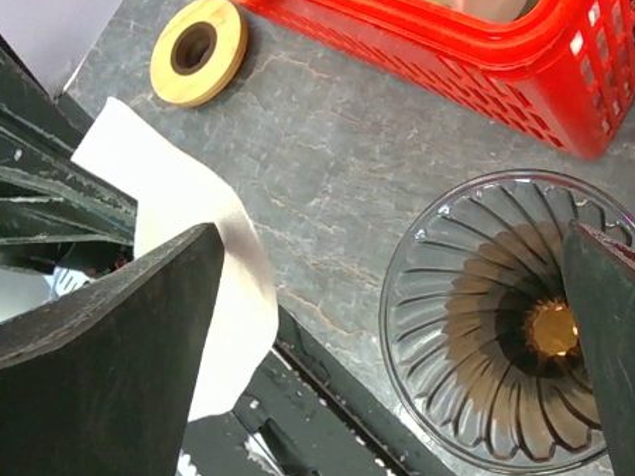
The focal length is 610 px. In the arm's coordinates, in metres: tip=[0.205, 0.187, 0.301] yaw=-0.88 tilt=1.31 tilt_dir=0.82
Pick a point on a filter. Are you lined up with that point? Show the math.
Filter: at (477, 322)
Spot straight below the gripper: (547, 322)
Offset right in the picture ≈ -0.025 m
Offset up in the picture ≈ -0.002 m
Picture right, in the arm's axes = (cos(yaw), sin(yaw)) = (cos(-0.88), sin(-0.88)) = (0.637, -0.771)
Picture up, in the arm's axes = (-sin(yaw), cos(yaw)) = (0.771, 0.637)
Move = offset right × picture right + offset up × picture up = -0.025 × (0.637, -0.771) + (-0.002) × (0.771, 0.637) = (-0.017, 0.018) m
New position = tip + move = (0.205, 0.187) + (-0.017, 0.018) = (0.188, 0.205) m
Distance to move = √((-0.017)² + 0.018²) = 0.025 m
Lined up (within 0.02 m)? 0.025 ≥ 0.02, so no
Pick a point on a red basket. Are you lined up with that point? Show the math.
Red basket: at (448, 54)
Spot straight below the gripper: (547, 322)
Offset right in the picture ≈ -0.002 m
Offset up in the picture ≈ 0.085 m
Picture right, in the arm's axes = (cos(yaw), sin(yaw)) = (cos(-0.88), sin(-0.88)) = (0.637, -0.771)
Picture up, in the arm's axes = (-sin(yaw), cos(yaw)) = (0.771, 0.637)
Move = offset right × picture right + offset up × picture up = -0.002 × (0.637, -0.771) + 0.085 × (0.771, 0.637) = (0.064, 0.056) m
New position = tip + move = (0.205, 0.187) + (0.064, 0.056) = (0.269, 0.243) m
Distance to move = √(0.064² + 0.056²) = 0.085 m
Lined up (within 0.02 m)? 0.085 ≥ 0.02, so no
